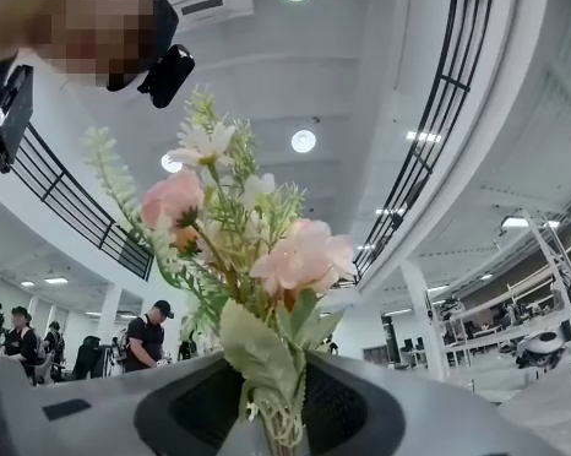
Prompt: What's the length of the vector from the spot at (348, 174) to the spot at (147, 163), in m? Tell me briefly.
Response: Roughly 5.99 metres.

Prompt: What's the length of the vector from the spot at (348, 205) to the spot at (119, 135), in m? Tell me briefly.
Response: Roughly 7.26 metres.

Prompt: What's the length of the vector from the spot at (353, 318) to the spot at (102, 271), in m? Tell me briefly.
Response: Roughly 6.81 metres.

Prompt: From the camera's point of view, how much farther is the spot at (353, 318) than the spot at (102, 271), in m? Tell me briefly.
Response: Roughly 2.75 metres.

